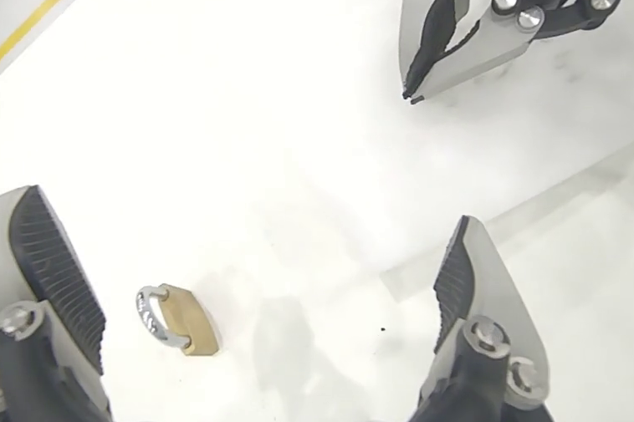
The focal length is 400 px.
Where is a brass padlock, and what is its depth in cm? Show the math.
Location: (186, 328)
Edge pixels: (158, 286), (192, 354)
Size in the image = √((192 - 158)² + (354 - 286)²) = 76 px
Real size ≈ 4.3 cm
Depth = focal length · real size / size in the image = 400 · 4.3 / 76 = 22.6 cm
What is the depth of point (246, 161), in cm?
28.8
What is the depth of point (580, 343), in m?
0.193
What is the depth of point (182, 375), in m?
0.249
